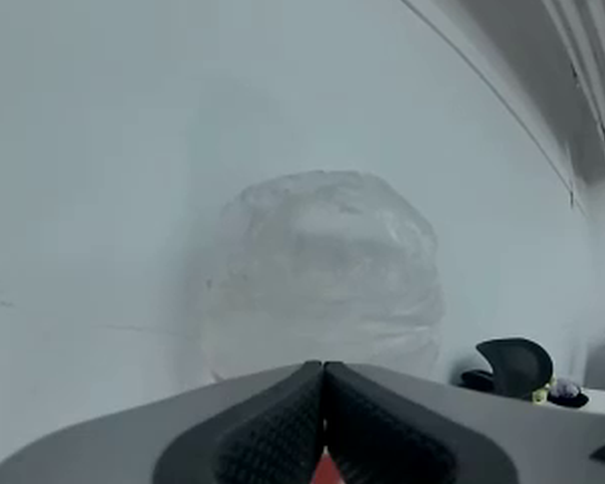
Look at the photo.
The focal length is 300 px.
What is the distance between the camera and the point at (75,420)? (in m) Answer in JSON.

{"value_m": 0.296}

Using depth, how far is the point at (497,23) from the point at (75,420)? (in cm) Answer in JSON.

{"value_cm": 224.6}

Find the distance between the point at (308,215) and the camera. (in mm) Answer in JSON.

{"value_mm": 225}

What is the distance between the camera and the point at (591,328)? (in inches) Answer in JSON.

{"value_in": 90.6}

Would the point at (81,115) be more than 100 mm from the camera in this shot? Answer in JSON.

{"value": true}

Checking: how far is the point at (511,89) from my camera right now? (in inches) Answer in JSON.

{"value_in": 48.2}

